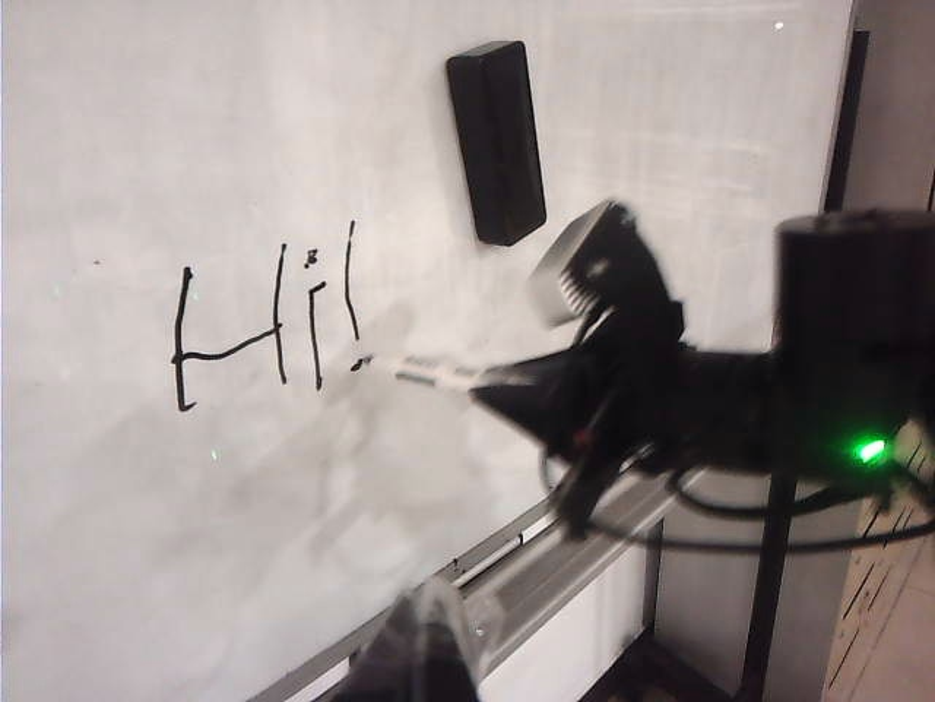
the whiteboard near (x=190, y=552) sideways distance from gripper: Left 15.0 cm.
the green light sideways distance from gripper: Right 15.6 cm.
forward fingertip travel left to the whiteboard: 19.8 cm.
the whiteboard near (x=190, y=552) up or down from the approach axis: Down.
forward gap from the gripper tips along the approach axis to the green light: 14.1 cm.
